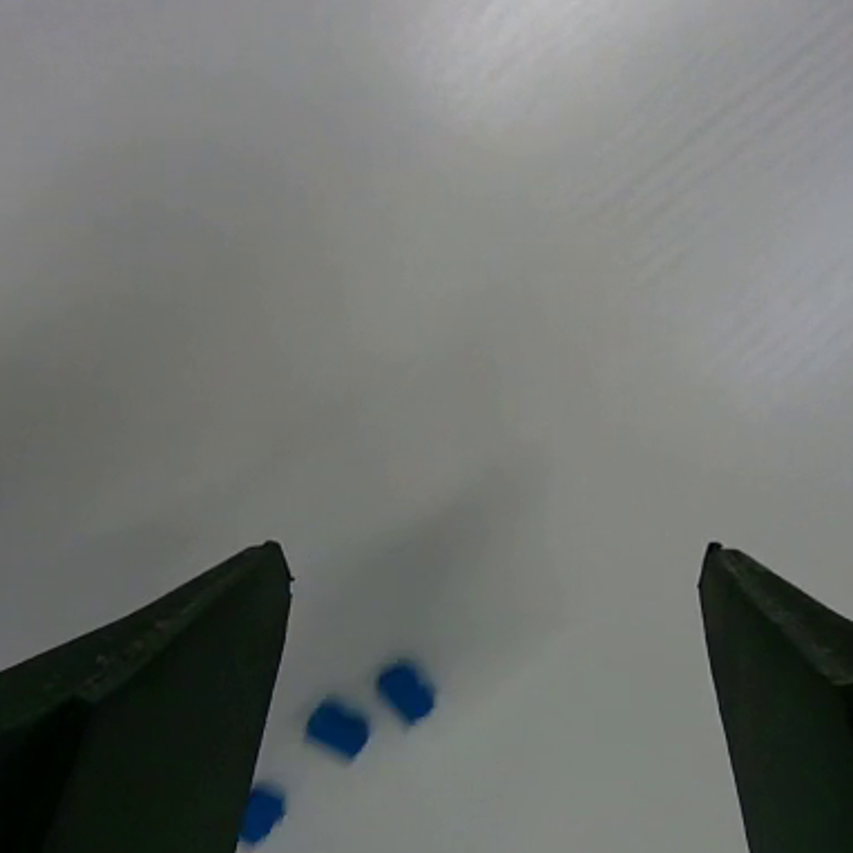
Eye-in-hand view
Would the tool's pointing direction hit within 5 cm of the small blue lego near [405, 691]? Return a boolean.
false
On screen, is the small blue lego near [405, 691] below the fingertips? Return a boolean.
true
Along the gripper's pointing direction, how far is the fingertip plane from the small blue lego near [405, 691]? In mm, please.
28 mm
